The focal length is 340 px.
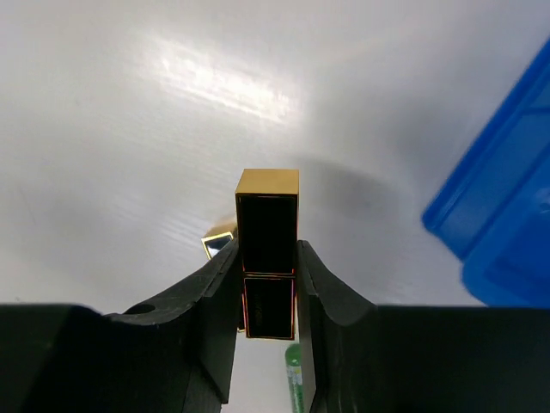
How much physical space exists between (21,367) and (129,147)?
22.4cm

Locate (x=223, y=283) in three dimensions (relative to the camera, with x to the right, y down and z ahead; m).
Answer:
(-0.017, 0.023, 0.097)

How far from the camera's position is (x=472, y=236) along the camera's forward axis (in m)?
0.162

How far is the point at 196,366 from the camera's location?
6.8cm

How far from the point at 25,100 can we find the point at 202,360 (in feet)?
0.820

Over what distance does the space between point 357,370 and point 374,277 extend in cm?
20.8

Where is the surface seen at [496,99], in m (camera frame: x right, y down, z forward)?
(0.127, -0.062, 0.199)

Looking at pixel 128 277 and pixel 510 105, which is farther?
pixel 128 277

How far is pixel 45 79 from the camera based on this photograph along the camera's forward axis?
226mm

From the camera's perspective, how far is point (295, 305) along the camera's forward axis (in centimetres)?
14.4

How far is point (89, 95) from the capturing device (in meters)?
0.225

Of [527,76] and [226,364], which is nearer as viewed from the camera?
[226,364]

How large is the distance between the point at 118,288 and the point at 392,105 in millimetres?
240

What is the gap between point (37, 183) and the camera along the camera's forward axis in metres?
0.247

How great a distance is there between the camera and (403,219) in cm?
22.4

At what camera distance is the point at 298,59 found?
20.5 cm

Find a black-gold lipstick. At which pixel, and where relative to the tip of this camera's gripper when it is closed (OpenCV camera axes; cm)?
(268, 210), offset (0.0, -1.7, -2.1)

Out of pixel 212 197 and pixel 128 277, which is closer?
pixel 212 197
